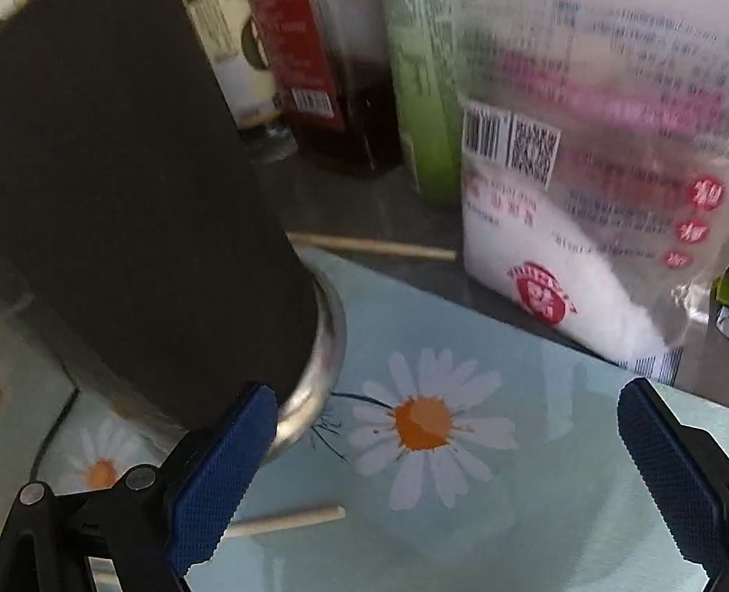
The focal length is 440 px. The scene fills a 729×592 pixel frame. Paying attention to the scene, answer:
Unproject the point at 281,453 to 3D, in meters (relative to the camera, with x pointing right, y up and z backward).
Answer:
(-0.034, -0.062, -0.166)

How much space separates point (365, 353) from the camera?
18.4 cm

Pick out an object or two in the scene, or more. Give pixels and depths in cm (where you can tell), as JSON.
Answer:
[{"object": "daisy-print cloth", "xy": [517, 360], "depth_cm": 16.2}, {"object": "green bottle", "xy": [423, 58], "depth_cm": 16.0}, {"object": "clear sugar bag", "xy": [596, 130]}, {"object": "tall dark utensil holder", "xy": [106, 188], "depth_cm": 8.6}]

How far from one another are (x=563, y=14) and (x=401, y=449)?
152 millimetres

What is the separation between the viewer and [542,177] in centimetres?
12.8

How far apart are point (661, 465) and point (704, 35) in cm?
10.1

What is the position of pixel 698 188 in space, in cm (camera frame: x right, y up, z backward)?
(8.8, 2.8, -9.1)

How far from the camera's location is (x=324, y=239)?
9.15 inches

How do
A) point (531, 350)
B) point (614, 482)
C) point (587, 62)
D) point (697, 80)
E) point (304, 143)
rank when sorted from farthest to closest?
1. point (304, 143)
2. point (531, 350)
3. point (614, 482)
4. point (587, 62)
5. point (697, 80)

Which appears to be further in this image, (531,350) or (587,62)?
(531,350)

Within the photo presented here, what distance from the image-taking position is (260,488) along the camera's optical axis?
159 mm

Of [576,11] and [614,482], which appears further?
[614,482]

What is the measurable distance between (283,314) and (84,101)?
10.1 centimetres

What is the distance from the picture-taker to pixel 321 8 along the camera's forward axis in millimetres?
175

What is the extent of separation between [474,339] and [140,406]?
128 mm

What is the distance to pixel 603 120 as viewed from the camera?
0.102 metres

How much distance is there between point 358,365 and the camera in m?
0.182

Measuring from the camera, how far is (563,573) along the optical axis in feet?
0.366
